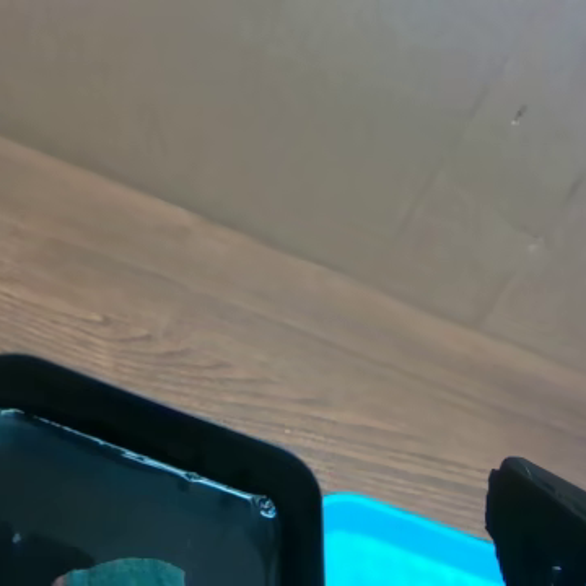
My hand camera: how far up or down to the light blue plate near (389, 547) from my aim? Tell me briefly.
Should be 20.1 cm down.

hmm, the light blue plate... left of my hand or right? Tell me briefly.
Hmm, right.

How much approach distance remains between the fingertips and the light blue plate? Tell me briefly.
Approx. 14.4 cm.

